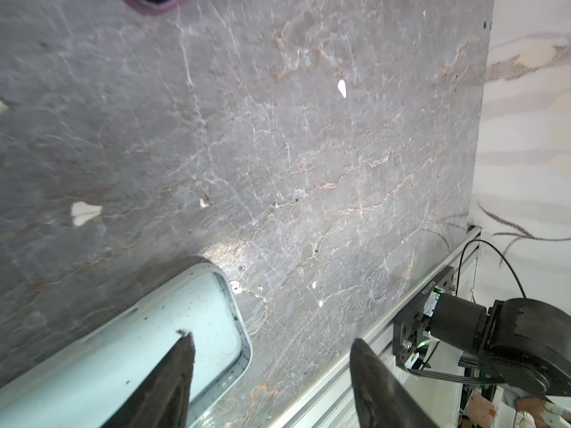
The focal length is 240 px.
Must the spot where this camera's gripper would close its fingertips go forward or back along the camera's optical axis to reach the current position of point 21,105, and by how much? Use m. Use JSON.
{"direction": "back", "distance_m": 0.019}

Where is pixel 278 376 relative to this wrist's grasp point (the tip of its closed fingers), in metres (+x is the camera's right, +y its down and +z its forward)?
(0.000, 0.066, 0.089)

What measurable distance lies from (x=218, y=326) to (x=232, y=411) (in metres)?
0.062

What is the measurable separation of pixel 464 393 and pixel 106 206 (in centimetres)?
102.2

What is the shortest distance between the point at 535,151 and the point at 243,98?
618mm

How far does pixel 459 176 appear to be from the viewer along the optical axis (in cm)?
41.7

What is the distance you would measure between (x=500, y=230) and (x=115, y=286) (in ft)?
2.304

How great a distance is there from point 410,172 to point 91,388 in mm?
320

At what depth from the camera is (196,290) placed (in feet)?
0.420

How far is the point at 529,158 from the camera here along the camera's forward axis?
49.5 cm

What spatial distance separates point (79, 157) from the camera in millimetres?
88

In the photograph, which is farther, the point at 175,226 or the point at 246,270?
the point at 246,270

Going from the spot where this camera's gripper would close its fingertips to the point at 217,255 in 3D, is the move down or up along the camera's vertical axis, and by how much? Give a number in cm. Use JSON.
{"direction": "up", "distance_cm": 2.8}

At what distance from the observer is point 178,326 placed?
124 mm

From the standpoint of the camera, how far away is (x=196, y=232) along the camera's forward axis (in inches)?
4.86

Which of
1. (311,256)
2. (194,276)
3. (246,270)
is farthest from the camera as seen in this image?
(311,256)

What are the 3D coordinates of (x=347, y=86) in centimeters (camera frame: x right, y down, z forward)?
(4.8, -9.3, 18.9)

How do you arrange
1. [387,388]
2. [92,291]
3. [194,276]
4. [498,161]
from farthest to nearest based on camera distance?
[498,161]
[194,276]
[92,291]
[387,388]

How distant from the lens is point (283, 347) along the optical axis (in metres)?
0.182

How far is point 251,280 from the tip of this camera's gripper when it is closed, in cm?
6.1

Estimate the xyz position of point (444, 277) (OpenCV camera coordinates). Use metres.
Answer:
(0.252, 0.095, 0.399)

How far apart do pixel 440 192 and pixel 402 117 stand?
0.551 feet

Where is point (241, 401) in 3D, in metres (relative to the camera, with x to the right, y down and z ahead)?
(-0.031, 0.119, 0.161)

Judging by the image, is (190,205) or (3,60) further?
(190,205)

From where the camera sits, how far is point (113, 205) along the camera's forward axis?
0.319ft

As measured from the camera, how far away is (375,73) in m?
0.212

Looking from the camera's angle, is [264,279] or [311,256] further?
[311,256]
